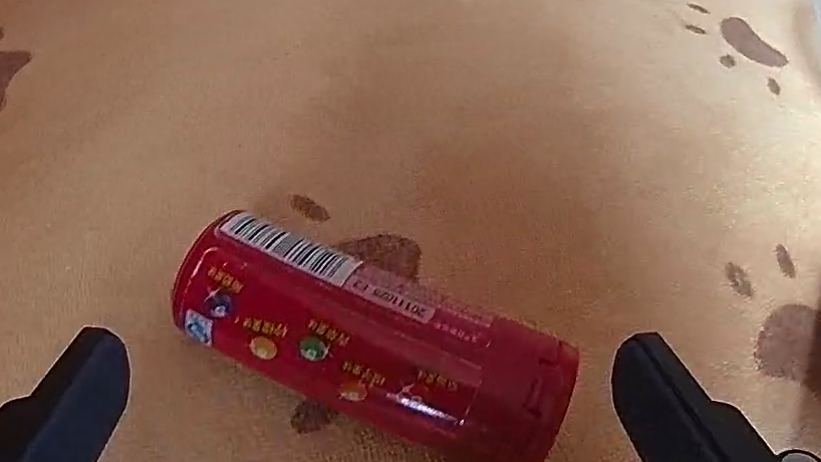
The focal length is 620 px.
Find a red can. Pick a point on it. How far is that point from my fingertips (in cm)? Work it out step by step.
Where the fingertips would meet: at (366, 321), depth ≈ 13.1 cm
Red can: at (464, 382), depth ≈ 11.8 cm
Forward = object depth - fingertip depth = 11.8 - 13.1 = -1.3 cm
Right of the fingertips ≈ 2.0 cm
Down from the fingertips ≈ 1.0 cm
Distance = √(forward² + right² + down²) = √((-1.3)² + 2.0² + 1.0²) = 2.6 cm
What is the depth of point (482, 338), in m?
0.124
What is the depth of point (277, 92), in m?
0.213
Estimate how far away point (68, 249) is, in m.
0.163
